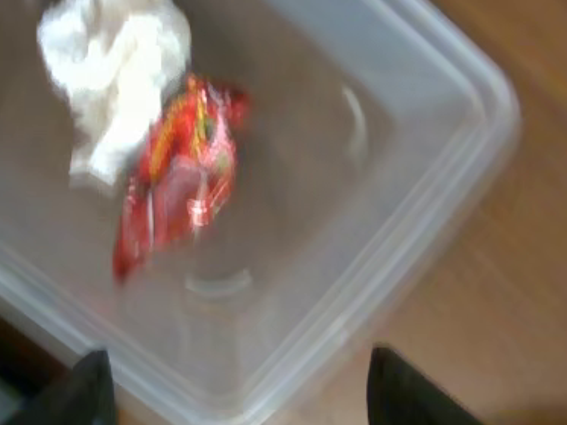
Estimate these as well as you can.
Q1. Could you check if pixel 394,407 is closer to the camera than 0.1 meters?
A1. Yes.

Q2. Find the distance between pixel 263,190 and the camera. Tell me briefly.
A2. Roughly 0.272 meters from the viewpoint.

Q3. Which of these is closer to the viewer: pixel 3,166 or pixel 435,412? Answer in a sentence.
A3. Pretty sure it's pixel 435,412.

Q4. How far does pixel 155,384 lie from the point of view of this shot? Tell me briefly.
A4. Maybe 0.280 meters.

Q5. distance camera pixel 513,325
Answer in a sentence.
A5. I'd say 0.293 meters.

